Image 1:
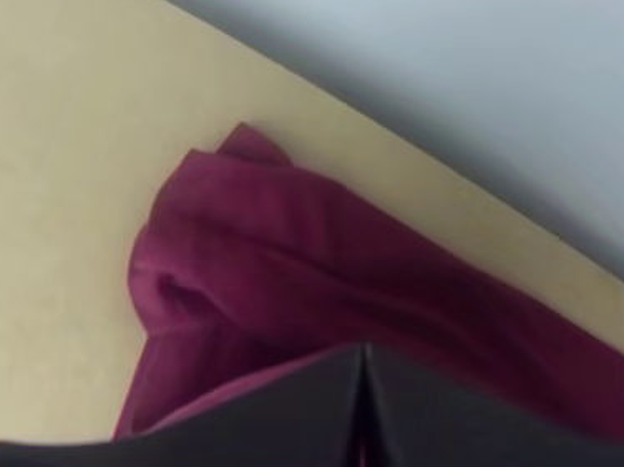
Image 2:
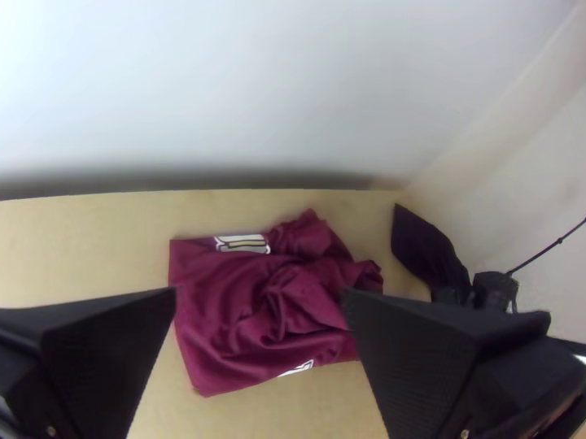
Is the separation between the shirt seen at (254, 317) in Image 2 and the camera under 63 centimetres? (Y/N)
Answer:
Y
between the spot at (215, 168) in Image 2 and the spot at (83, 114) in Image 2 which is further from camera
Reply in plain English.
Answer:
That's the spot at (215, 168) in Image 2.
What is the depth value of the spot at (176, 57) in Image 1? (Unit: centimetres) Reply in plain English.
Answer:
Somewhere near 31.2 centimetres.
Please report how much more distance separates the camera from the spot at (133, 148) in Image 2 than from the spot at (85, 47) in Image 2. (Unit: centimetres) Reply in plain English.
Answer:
Around 18.4 centimetres deeper.
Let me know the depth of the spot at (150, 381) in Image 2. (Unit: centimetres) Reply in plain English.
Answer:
I'd say 24.5 centimetres.
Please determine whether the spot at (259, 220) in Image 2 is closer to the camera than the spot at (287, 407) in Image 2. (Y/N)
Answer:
N
